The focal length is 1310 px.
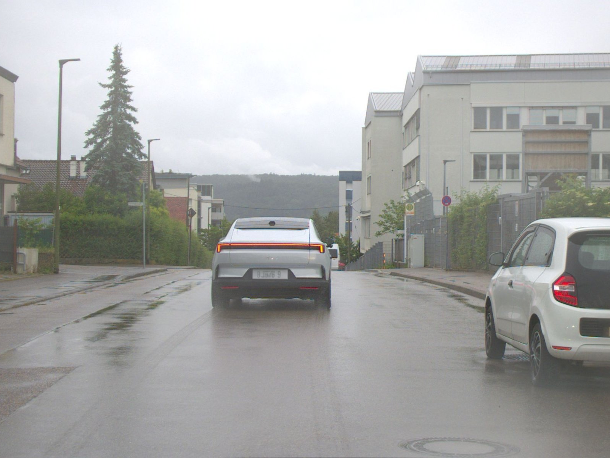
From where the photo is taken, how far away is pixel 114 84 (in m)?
67.3

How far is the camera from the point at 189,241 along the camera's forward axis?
252 feet

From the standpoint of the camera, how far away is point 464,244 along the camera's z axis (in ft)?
162

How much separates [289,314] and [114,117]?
49.0 m

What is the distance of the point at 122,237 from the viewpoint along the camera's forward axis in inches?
2493

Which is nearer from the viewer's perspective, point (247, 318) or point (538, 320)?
point (538, 320)

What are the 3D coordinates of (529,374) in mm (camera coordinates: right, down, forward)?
(2043, 1317, 11861)

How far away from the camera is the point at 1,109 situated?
146 ft

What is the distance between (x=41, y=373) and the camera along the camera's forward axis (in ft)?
40.5

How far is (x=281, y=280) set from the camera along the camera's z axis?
20.4 metres

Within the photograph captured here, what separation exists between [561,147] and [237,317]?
89.9 feet

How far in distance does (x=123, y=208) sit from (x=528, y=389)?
54.8 meters

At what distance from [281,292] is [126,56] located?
49.1 m

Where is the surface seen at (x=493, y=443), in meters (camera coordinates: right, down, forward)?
(1.26, 1.42, 8.73)

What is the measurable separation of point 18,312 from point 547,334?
10919mm

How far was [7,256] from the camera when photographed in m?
36.1

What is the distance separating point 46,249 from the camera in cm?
3745

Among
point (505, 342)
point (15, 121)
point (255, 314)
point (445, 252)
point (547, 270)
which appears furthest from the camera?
point (445, 252)

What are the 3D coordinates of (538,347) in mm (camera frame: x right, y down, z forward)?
(2169, 1099, 12138)

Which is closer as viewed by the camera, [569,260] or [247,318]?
[569,260]

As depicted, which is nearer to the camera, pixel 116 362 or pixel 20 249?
pixel 116 362

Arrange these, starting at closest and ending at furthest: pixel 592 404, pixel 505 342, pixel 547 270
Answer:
pixel 592 404 → pixel 547 270 → pixel 505 342

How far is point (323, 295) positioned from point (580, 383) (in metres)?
9.20
